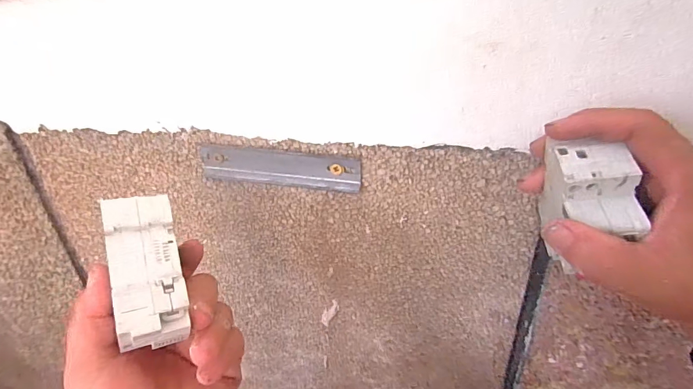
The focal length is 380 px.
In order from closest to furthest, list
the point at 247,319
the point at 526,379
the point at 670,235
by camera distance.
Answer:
the point at 670,235, the point at 526,379, the point at 247,319

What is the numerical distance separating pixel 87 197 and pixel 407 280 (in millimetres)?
342

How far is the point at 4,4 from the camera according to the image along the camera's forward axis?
0.30m

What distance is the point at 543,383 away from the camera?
378mm

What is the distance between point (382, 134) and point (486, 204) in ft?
0.33

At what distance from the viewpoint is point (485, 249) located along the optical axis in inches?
12.68

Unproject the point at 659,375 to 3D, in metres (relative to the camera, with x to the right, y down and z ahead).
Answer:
(0.285, 0.166, 0.342)

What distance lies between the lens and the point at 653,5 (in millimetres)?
213

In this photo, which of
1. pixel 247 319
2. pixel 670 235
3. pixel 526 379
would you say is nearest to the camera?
pixel 670 235

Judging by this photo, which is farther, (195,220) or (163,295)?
(195,220)

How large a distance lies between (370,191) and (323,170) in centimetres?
4.3

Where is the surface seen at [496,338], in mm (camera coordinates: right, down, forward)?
(146, 141, 367)

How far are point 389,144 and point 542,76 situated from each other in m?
0.11

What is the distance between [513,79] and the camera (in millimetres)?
247

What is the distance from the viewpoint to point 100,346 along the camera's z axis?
0.704ft

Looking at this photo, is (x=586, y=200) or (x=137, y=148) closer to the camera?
(x=586, y=200)

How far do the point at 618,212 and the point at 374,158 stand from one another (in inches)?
6.46

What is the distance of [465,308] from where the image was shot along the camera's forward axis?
1.171 ft

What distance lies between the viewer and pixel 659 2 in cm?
21.2

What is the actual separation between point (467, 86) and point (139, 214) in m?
0.23

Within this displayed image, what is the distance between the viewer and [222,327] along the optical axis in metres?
0.24

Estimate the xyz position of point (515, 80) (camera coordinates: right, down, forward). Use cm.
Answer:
(11.1, -7.5, 24.7)
